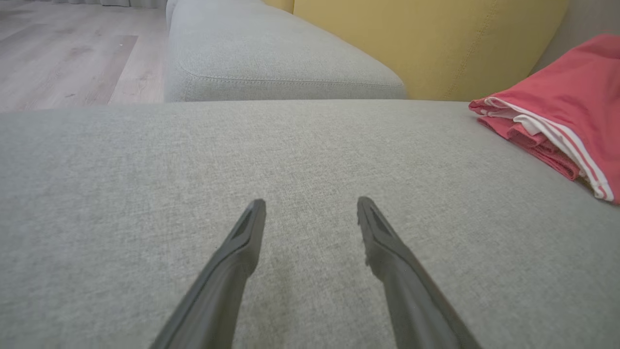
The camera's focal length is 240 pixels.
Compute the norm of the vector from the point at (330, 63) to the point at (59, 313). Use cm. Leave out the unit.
57
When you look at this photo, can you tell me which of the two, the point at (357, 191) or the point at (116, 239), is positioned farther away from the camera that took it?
point at (357, 191)
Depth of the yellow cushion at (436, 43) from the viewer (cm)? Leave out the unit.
57
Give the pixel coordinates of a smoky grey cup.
No smoky grey cup in this image
